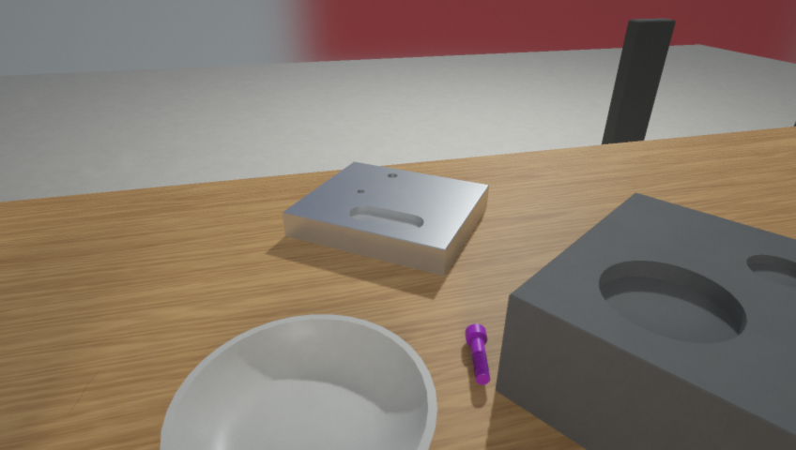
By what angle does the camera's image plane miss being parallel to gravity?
29 deg.

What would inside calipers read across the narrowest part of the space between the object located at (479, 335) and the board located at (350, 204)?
5 centimeters.

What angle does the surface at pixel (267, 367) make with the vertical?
53 deg.

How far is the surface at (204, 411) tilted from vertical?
45 deg.

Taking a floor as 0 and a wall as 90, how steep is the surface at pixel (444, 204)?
0 deg.

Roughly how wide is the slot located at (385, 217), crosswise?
2 centimeters.

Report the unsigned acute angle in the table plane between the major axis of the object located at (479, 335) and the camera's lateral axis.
88 deg.

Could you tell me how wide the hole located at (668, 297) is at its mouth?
5 centimeters.

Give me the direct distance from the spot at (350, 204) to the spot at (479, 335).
12 centimeters.

